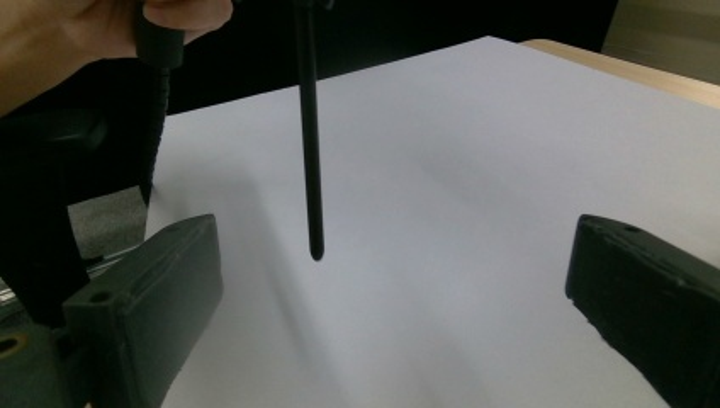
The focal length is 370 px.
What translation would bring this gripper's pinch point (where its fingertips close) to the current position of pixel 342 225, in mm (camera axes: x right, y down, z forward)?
(-21, 8, 161)

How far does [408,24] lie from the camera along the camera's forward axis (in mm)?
996

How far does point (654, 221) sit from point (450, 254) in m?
0.132

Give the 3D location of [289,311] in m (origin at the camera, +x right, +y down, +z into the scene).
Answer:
(-0.041, 0.064, 0.219)

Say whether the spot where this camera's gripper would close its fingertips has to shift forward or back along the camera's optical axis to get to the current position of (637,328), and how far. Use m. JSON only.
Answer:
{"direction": "back", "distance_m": 0.041}

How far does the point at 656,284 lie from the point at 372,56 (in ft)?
3.416

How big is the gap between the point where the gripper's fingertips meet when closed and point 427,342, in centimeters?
10.6

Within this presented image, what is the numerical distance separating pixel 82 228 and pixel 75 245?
132.9 centimetres

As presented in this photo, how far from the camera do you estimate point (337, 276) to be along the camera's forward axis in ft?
0.775

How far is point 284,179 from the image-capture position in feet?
1.085

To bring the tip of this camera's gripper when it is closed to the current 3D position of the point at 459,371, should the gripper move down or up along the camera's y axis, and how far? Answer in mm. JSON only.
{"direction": "down", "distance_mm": 73}

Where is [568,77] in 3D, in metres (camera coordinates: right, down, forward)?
(0.240, -0.145, 0.419)

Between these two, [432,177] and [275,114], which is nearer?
[432,177]

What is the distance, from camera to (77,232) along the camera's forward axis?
1.454 meters

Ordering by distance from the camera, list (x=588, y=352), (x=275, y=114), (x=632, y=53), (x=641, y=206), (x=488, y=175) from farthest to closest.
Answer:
1. (x=632, y=53)
2. (x=275, y=114)
3. (x=488, y=175)
4. (x=641, y=206)
5. (x=588, y=352)

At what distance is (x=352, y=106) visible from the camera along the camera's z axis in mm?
433

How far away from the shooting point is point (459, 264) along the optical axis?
0.230 metres

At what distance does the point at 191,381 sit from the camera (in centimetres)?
19.2

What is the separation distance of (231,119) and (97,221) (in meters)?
1.396

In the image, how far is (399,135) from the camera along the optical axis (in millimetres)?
367

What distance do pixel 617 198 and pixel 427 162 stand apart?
0.143 m

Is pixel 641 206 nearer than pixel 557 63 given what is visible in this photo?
Yes

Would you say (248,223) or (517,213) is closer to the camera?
(517,213)

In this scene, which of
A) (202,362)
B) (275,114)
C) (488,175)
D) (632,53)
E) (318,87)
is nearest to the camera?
(202,362)

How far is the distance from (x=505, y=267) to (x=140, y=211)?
160.8 centimetres

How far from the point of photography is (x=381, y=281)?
0.228 m

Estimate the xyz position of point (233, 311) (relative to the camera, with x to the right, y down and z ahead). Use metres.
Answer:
(-0.076, 0.066, 0.224)
